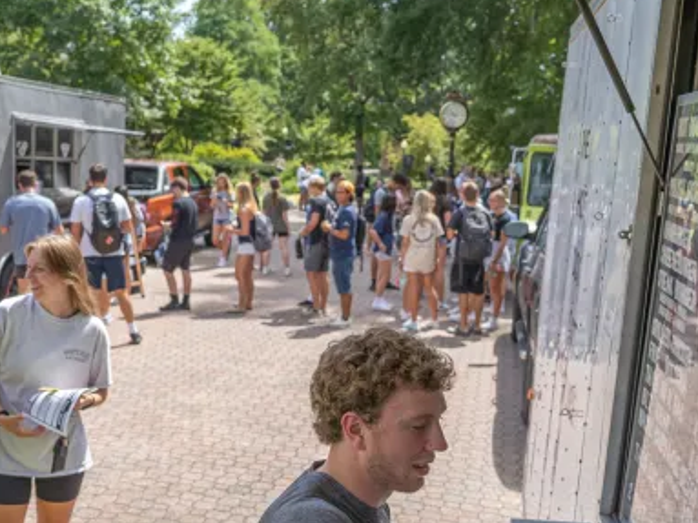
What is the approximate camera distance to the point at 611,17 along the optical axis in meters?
4.31

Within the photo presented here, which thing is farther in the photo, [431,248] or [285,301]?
[285,301]

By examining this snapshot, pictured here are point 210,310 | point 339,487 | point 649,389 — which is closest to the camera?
point 339,487

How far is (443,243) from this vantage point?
12.0 meters

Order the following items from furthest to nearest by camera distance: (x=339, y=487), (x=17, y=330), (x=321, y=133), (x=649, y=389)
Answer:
(x=321, y=133) > (x=17, y=330) > (x=649, y=389) > (x=339, y=487)

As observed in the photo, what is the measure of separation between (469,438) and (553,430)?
335 cm

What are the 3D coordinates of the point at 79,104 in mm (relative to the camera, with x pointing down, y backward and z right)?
(-2397, -13563, -4125)

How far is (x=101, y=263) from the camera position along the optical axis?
1009 centimetres

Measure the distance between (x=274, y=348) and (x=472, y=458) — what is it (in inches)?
150

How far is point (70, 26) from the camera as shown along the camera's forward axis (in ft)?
74.6

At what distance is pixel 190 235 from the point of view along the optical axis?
11.9 m

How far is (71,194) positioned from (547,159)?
680cm

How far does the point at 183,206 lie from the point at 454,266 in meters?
3.58

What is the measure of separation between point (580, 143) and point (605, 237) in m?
1.23

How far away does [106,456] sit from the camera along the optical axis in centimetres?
681

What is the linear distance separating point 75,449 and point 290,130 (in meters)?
45.9

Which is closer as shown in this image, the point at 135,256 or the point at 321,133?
the point at 135,256

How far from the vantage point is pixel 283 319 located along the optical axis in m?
12.5

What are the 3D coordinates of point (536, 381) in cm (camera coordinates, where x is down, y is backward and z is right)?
(75, -573, 116)

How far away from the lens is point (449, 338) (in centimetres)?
1187

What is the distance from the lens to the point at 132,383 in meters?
8.87

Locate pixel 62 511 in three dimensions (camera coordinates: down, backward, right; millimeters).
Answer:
(1069, -3721, -1224)

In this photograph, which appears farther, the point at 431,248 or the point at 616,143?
the point at 431,248
